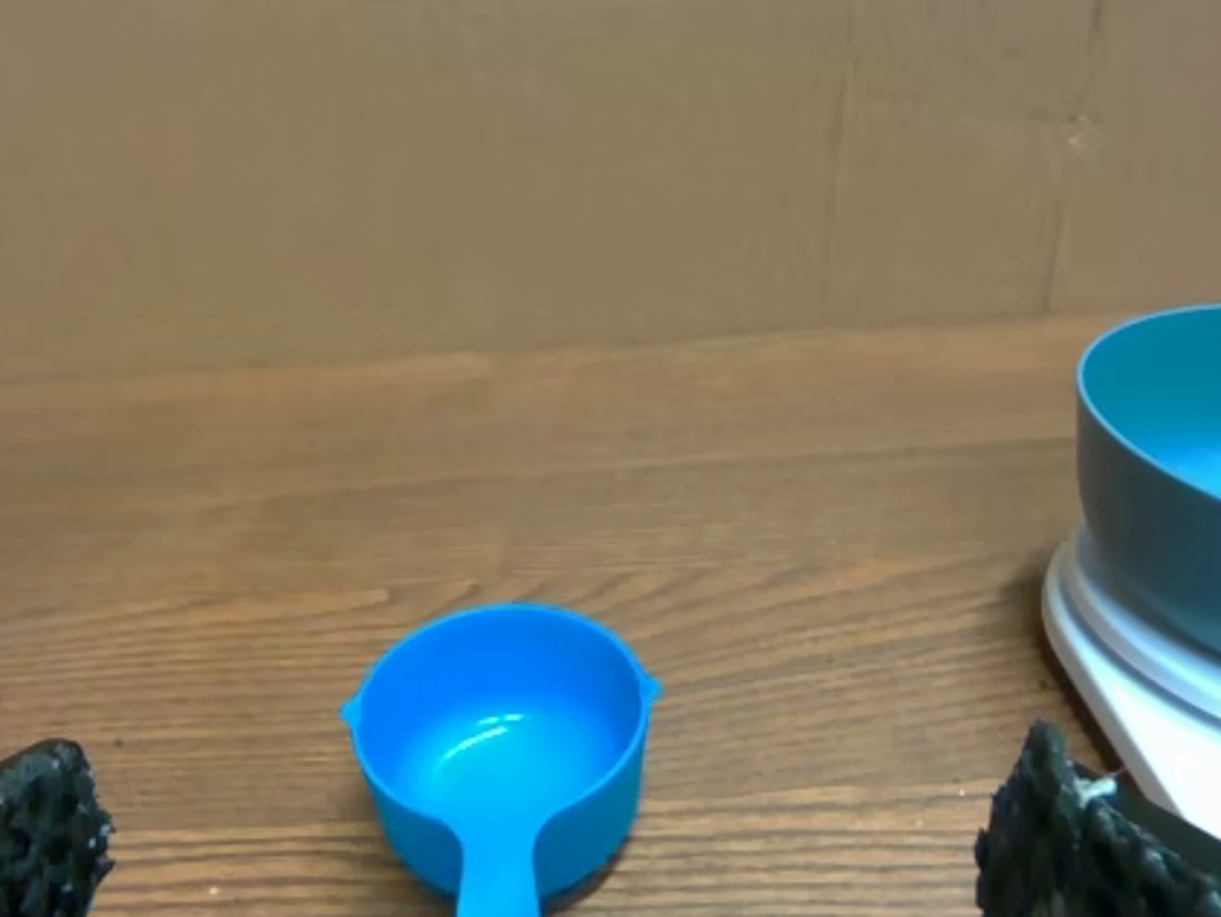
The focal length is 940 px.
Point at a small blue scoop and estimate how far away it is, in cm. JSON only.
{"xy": [496, 710], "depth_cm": 31.9}
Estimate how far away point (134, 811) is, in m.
0.307
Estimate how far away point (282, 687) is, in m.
0.355
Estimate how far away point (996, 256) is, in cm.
59.4
